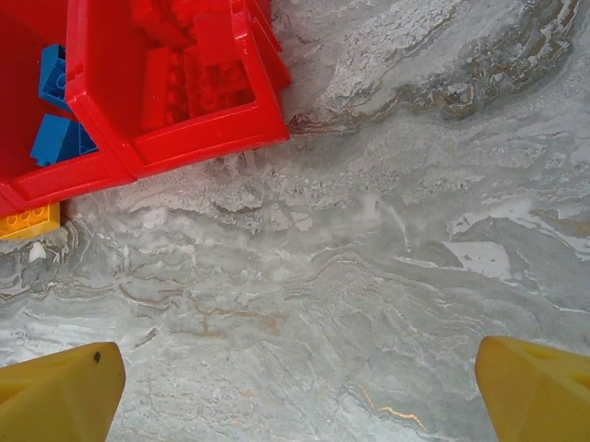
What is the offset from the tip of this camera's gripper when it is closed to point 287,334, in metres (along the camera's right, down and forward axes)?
(-0.007, 0.038, 0.140)

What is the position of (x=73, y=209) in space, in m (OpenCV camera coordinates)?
(-0.199, -0.011, 0.319)

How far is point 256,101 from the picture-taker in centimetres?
21.1

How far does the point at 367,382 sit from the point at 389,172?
0.129 metres

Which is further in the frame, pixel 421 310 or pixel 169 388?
pixel 169 388

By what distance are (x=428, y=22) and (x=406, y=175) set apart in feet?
0.348

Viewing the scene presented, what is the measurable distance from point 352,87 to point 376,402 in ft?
0.665

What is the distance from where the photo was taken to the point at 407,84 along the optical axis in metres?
0.234

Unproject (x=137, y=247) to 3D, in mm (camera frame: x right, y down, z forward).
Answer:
(-127, 21, 287)

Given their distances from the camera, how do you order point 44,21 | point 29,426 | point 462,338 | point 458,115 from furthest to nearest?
point 44,21 > point 458,115 > point 462,338 > point 29,426

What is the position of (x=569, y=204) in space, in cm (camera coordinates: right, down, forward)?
(14.7, -0.9, 19.2)

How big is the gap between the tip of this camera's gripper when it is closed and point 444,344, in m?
0.140

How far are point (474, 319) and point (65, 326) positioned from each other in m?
0.310

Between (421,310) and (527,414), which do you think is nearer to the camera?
(527,414)

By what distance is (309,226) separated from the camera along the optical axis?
0.790ft

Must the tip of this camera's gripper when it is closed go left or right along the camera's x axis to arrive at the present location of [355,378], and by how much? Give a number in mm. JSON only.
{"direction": "right", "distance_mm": 34}

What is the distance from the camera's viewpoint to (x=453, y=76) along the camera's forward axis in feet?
0.739

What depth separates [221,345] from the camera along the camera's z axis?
248 mm

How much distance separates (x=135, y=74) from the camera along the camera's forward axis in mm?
264

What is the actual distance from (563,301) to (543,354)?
136mm

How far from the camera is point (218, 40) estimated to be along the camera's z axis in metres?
0.220

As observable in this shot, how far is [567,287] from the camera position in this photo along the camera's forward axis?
0.612 ft

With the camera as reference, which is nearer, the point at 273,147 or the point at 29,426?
the point at 29,426

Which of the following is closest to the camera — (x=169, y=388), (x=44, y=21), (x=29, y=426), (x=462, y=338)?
(x=29, y=426)

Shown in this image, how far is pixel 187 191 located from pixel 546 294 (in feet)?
0.799

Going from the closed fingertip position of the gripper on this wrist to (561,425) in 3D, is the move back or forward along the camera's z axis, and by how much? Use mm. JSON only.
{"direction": "back", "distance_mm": 28}

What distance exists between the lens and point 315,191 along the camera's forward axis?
0.799 ft
